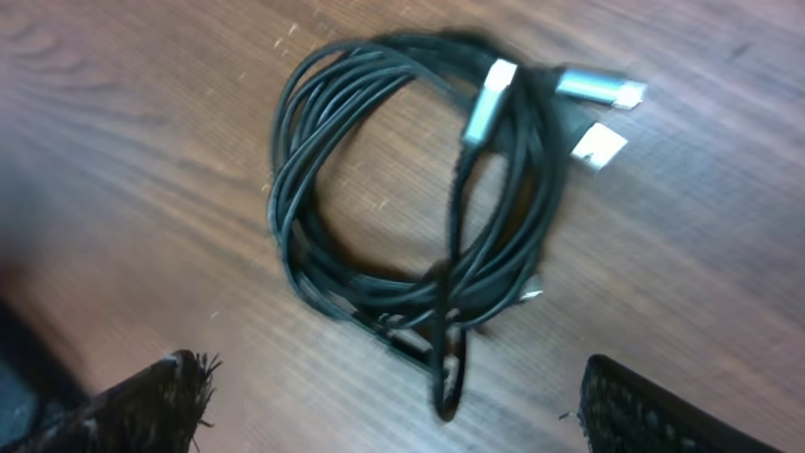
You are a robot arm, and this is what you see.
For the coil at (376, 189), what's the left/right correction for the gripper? 0.011 m left.
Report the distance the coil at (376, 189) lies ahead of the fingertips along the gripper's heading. 0.108 m.
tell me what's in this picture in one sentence a dark bundle of cables with metallic connectors lies looped on a brown wood-grain surface, with the dark tips of a gripper at the bottom edge.
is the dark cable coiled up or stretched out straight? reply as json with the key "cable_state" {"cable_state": "coiled up"}
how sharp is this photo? a bit soft and blurry
